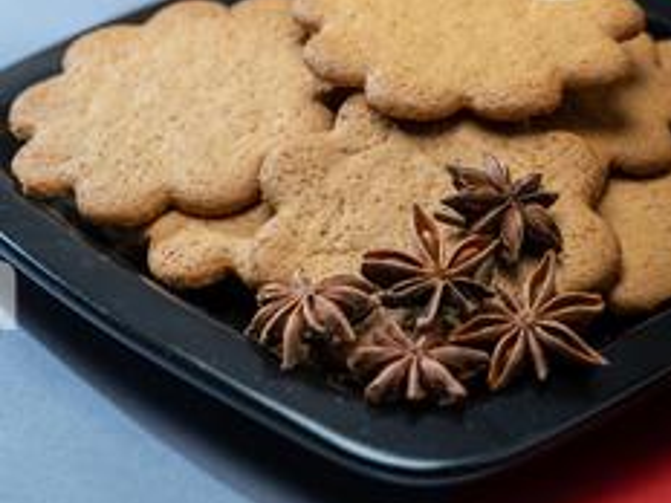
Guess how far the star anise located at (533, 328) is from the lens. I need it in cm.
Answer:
64.4 centimeters
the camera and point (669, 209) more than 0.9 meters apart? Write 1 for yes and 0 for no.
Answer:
0
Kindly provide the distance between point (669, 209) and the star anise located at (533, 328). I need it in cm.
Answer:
4.7 centimeters
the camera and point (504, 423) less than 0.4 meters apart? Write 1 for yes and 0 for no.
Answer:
0
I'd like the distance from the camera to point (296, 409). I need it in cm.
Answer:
63.6 centimeters
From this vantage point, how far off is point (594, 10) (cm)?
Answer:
70.5 centimeters
